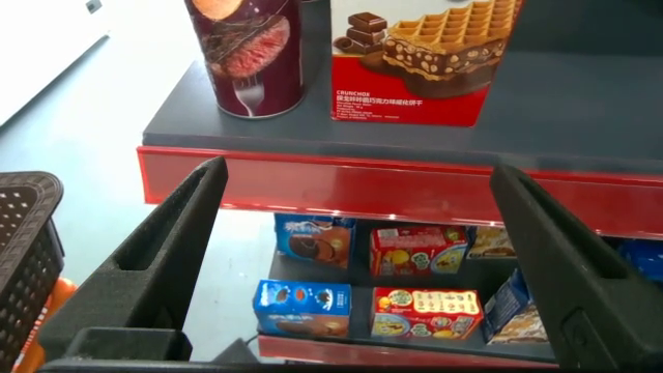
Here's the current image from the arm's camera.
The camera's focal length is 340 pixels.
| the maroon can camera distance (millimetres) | 204 |
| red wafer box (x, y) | (420, 56) |
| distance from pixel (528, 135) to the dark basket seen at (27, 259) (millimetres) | 362 |
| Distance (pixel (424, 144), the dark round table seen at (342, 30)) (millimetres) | not in this picture |
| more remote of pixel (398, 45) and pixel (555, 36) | pixel (555, 36) |
